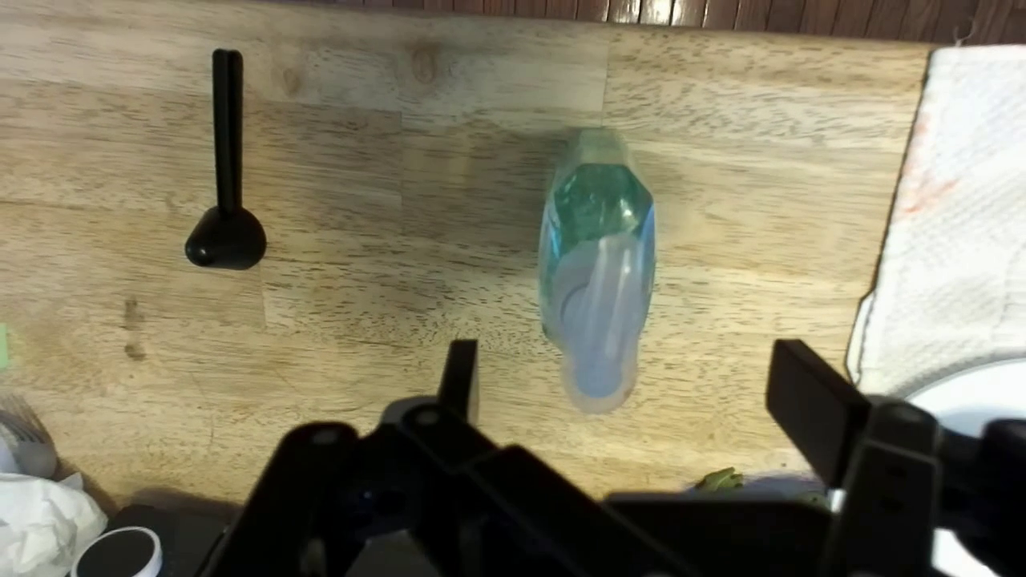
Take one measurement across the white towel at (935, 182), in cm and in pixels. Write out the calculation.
Real size ≈ 15.9 cm
Opposite edges: (935, 50), (935, 372)
Size in pixels = 372 − 50 = 322 px
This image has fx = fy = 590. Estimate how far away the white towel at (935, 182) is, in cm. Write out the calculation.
Depth = focal length × real size ÷ size in pixels = 590 × 15.9 ÷ 322 = 29.1 cm
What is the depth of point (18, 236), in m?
0.339
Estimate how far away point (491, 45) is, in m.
0.276
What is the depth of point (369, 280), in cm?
32.6
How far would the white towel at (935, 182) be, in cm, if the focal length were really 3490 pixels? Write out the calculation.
Depth = focal length × real size ÷ size in pixels = 3490 × 15.9 ÷ 322 = 172.3 cm
